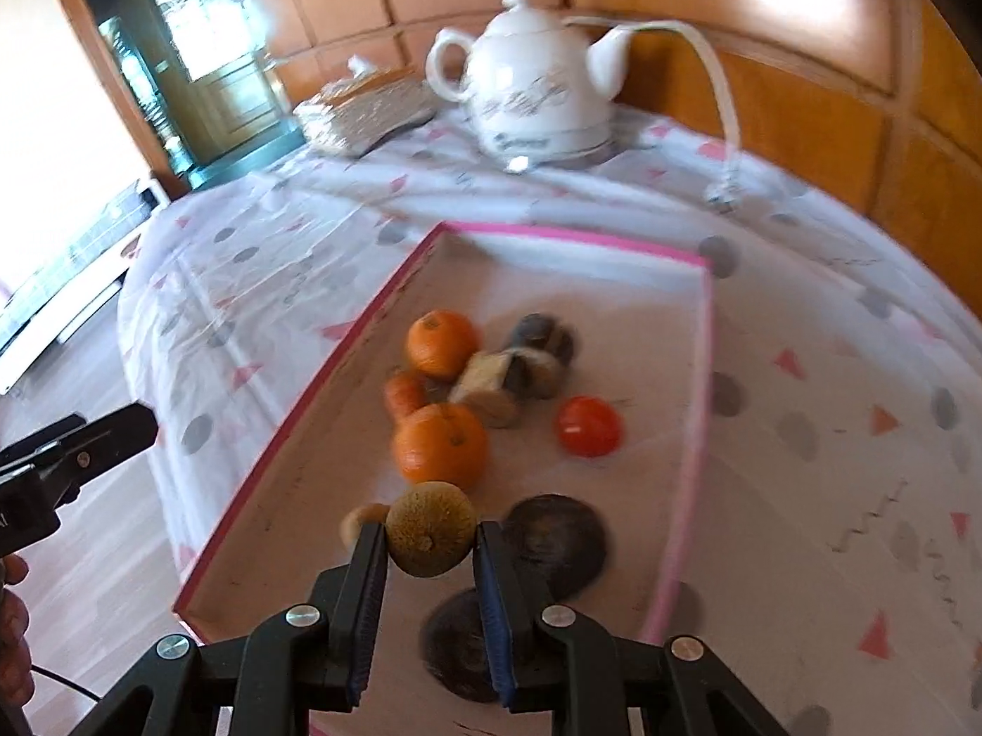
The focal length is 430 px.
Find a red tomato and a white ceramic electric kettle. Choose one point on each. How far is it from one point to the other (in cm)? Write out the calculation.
Red tomato: at (588, 427), depth ≈ 17.8 cm
White ceramic electric kettle: at (537, 91), depth ≈ 30.3 cm
Offset across the image ≈ 30.5 cm
Depth offset = 30.3 - 17.8 = 12.5 cm
Straight-line distance = √(offset across the image² + depth offset²) = √(30.5² + 12.5²) = 33.0 cm
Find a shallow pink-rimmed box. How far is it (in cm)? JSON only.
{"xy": [635, 303], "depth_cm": 23.9}
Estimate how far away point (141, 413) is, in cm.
13.9
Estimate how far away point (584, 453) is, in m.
0.185
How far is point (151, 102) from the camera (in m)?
2.587
